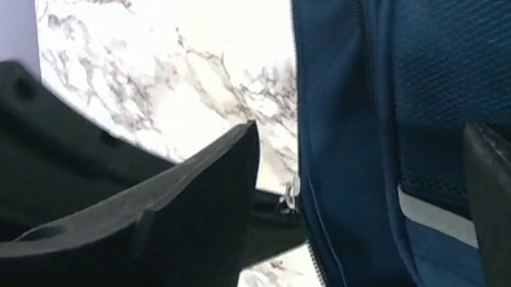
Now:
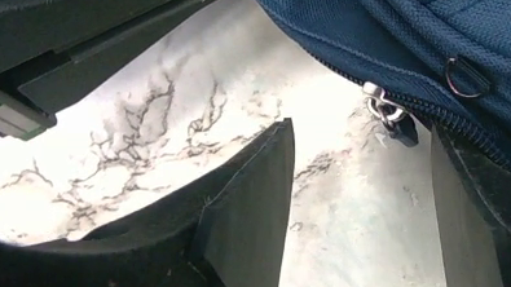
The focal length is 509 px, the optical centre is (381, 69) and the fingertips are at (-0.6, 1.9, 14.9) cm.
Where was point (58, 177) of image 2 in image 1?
[234, 76]
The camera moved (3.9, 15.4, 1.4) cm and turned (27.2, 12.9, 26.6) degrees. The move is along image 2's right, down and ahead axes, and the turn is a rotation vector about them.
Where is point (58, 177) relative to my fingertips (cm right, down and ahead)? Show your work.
In image 1: (234, 76)
Lens distortion: small
Corrected for the turn = (234, 76) rotated by (-27.2, -12.9, -26.6) degrees = (152, 469)
Disparity in y = 469 - 177 = 292 px
Pixels from centre = 469 - 69 = 400 px
Depth = (focal length * move down - pixels from centre * move ahead) / disparity = (509 * 15.4 - 400 * 1.4) / 292 = (7838.6 - 560) / 292 = 7278.6 / 292 = 24.9 cm
Right of the camera ~ -16.0 cm
Down from the camera ~ 5.4 cm
Offset = (right, down, depth) - fingertips = (-16.0, 5.4, 24.9) - (-0.6, 1.9, 14.9) = (-15.4, 3.5, 10.0) cm
If I closed now, would that point be between the fingertips? no
